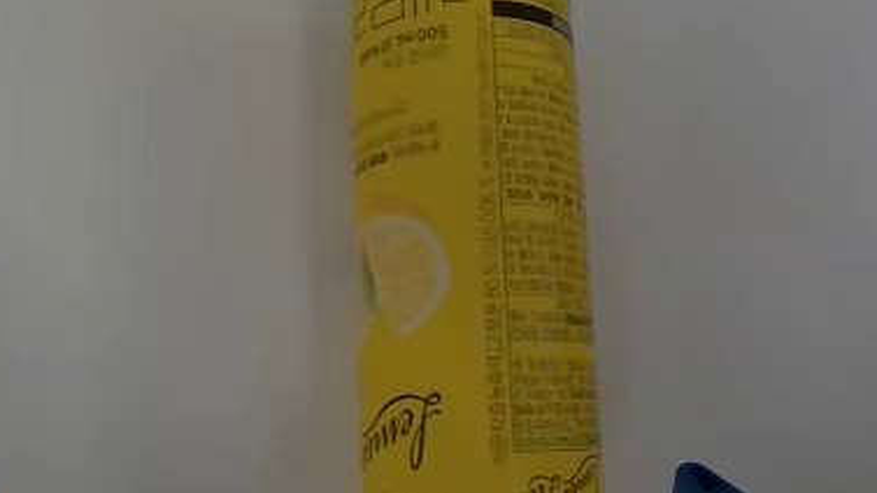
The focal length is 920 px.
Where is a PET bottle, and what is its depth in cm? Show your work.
Location: (471, 282)
Edges: (365, 341), (592, 331)
Apparent span = √((592 - 365)² + (341 - 331)²) = 227 px
True span ≈ 5.9 cm
Distance from the camera = focal length × true span / apparent span = 920 × 5.9 / 227 = 23.9 cm
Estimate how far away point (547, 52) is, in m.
0.243
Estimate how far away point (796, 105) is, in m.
0.305
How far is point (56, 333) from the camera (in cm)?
27.0
